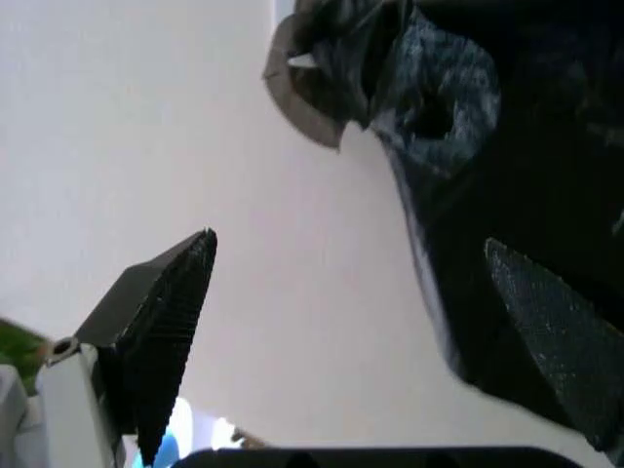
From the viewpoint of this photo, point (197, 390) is 0.557 m away.
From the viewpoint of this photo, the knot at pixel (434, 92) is 0.157 m away.
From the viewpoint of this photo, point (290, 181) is 0.272 m away.
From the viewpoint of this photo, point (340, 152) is 0.245 m away.
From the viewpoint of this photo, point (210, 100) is 0.260 m away.
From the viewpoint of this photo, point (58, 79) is 0.309 m away.
